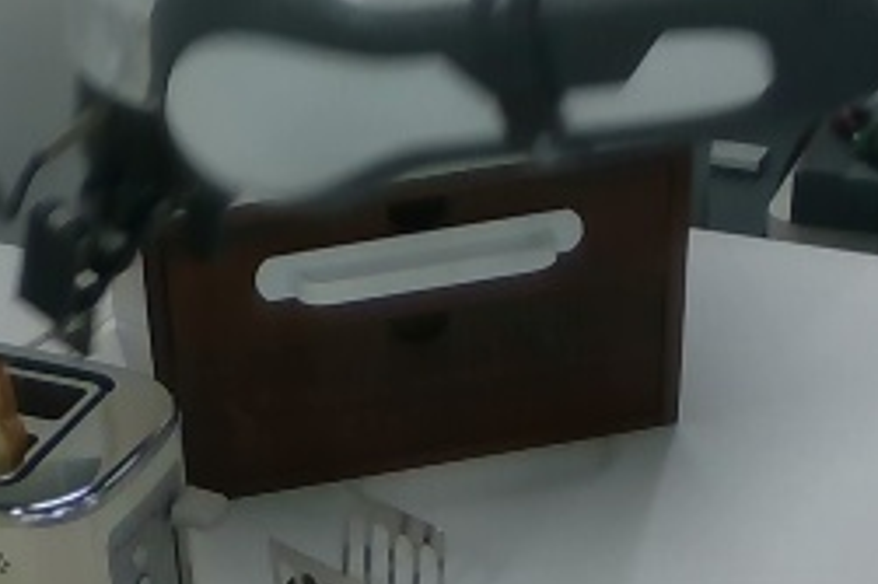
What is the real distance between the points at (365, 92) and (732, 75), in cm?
12.1
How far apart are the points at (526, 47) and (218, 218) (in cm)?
37.2
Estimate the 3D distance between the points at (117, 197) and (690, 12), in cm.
34.5
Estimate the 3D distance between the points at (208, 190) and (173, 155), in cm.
8.0
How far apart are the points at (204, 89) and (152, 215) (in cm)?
23.1
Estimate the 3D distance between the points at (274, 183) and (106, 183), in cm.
20.3
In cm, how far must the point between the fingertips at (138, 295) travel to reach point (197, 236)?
4.4
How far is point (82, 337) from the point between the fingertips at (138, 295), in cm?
5.2
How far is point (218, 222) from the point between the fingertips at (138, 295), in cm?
5.3
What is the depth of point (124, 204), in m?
0.94
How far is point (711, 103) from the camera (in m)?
0.67
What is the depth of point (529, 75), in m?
0.68
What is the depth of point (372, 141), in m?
0.72
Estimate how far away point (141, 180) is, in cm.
92.5
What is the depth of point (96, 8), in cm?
85.7
